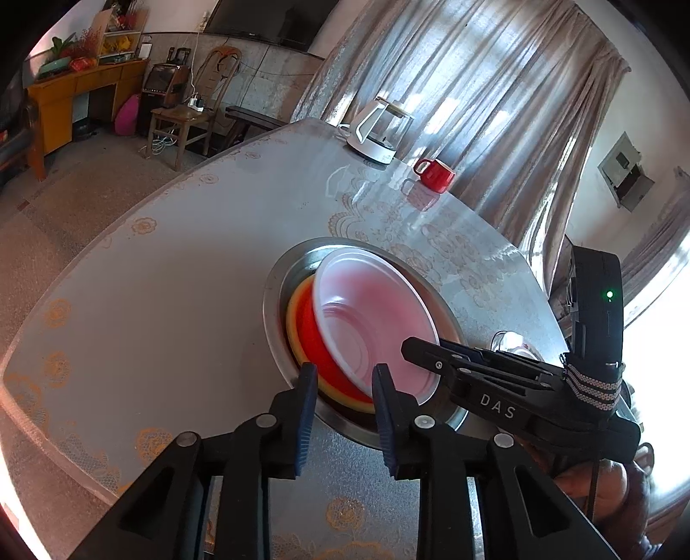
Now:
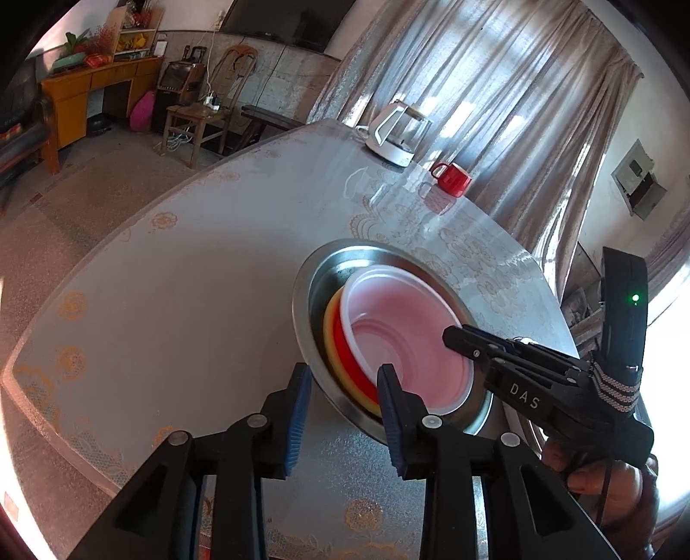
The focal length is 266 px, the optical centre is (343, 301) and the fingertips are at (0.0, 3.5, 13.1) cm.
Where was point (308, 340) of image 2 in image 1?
[277, 340]
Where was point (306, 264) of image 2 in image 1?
[278, 263]
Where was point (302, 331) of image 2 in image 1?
[272, 332]
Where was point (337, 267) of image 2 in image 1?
[310, 267]
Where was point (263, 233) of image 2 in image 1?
[241, 234]
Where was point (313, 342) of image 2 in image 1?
[283, 342]
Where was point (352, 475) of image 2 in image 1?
[331, 473]
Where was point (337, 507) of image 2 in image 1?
[318, 506]
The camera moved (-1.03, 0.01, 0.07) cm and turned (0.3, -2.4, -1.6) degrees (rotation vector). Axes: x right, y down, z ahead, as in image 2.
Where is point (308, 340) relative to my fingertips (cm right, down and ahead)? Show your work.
In image 1: (277, 340)
Lens distortion: small
Corrected for the turn = (277, 340) rotated by (-0.3, 2.4, 1.6) degrees = (288, 339)
Disparity in x = 288 - 308 = -20 px
Pixels from centre = 288 - 343 = -55 px
Depth = (focal length * move right - pixels from centre * move ahead) / disparity = (266 * (-1.03) - (-55) * 0.07) / (-20) = (-273.98 - (-3.85)) / (-20) = -270.13 / (-20) = 13.5 cm
Right of the camera = (x - centre x) * depth / focal length = (308 - 343) * 13.5 / 266 = -1.8 cm
Down from the camera = (y - centre y) * depth / focal length = (340 - 301) * 13.5 / 266 = 2.0 cm
Offset = (right, down, depth) - fingertips = (-1.8, 2.0, 13.5) - (0.0, 3.5, 13.1) = (-1.8, -1.5, 0.4) cm
Between the fingers? maybe
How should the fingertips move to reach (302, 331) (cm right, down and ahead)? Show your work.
In image 1: (272, 332)
Lens distortion: small
Corrected for the turn = (272, 332) rotated by (-0.3, 2.4, 1.6) degrees = (283, 331)
Disparity in x = 283 - 302 = -19 px
Pixels from centre = 283 - 343 = -60 px
Depth = (focal length * move right - pixels from centre * move ahead) / disparity = (266 * (-1.03) - (-60) * 0.07) / (-19) = (-273.98 - (-4.2)) / (-19) = -269.78 / (-19) = 14.2 cm
Right of the camera = (x - centre x) * depth / focal length = (302 - 343) * 14.2 / 266 = -2.2 cm
Down from the camera = (y - centre y) * depth / focal length = (331 - 301) * 14.2 / 266 = 1.6 cm
Offset = (right, down, depth) - fingertips = (-2.2, 1.6, 14.2) - (0.0, 3.5, 13.1) = (-2.2, -1.9, 1.1) cm
Between the fingers? no
